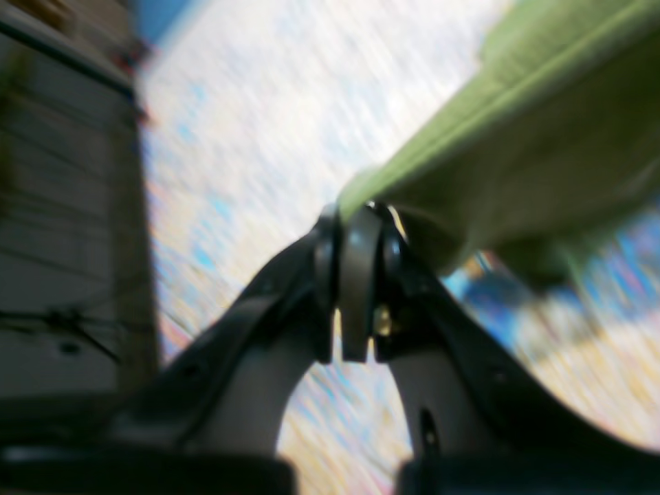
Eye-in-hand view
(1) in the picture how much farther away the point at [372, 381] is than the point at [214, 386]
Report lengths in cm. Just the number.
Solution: 27.1
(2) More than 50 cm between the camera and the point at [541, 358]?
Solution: No
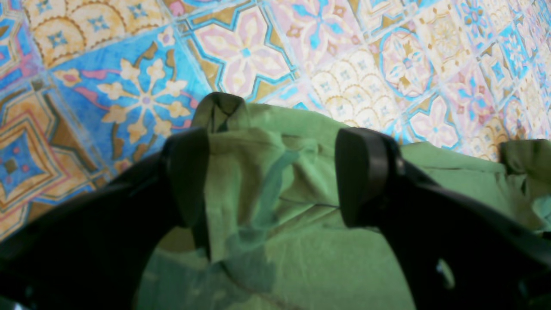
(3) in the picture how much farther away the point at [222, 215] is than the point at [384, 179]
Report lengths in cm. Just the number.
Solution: 7.6
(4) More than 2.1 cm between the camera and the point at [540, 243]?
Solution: Yes
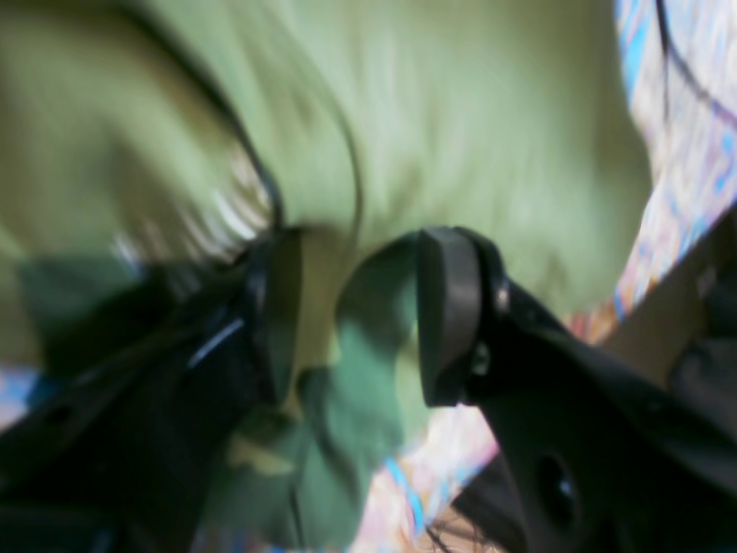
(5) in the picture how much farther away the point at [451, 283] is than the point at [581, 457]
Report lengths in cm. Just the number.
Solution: 2.3
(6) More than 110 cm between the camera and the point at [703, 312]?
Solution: Yes
